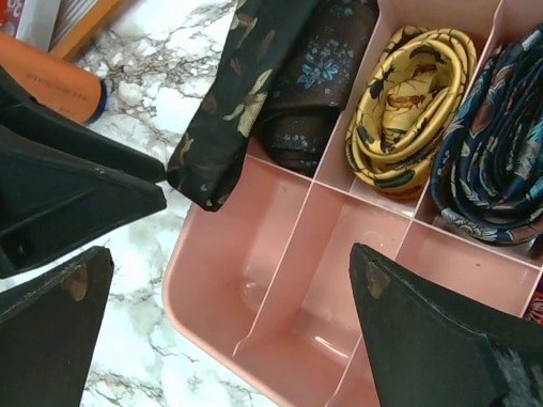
Input: Toward which side of the frame must the pink tray seen at (x=289, y=287) be moved to get to the fabric seen at (x=507, y=181)? Pick left or right.
(A) left (B) right
Output: (B) right
Input: Down or up: in the picture, where is the pink tray seen at (x=289, y=287) compared with the fabric seen at (x=507, y=181)?
(A) up (B) down
Output: (B) down
